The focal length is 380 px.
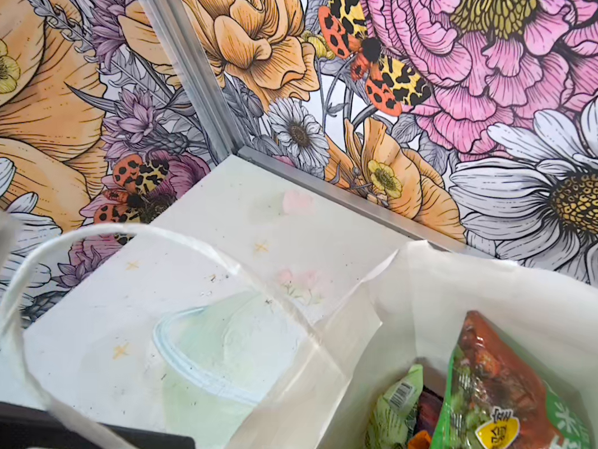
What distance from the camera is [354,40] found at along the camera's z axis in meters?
0.435

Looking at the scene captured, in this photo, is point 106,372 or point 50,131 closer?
point 106,372

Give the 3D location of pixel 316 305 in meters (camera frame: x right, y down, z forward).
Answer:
(0.027, 0.101, 0.492)

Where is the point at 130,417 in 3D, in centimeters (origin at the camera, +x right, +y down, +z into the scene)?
(-18.9, 21.2, 46.9)

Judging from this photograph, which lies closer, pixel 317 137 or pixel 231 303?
pixel 231 303

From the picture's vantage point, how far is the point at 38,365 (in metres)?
0.557

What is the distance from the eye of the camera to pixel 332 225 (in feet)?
1.878

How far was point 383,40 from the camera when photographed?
0.406 m

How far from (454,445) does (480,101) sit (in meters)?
0.305

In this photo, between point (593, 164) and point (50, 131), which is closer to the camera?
point (593, 164)

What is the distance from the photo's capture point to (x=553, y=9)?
0.271 metres

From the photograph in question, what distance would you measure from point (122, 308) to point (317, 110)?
0.378 m

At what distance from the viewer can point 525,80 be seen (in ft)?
1.035

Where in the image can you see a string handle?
(10, 331)

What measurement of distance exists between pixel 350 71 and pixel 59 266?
0.528m

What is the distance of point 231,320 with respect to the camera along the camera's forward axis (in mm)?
515

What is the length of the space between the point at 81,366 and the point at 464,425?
0.508 meters

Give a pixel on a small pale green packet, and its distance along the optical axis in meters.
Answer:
[388,418], 0.247 meters

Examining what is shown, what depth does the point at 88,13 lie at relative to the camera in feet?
1.953
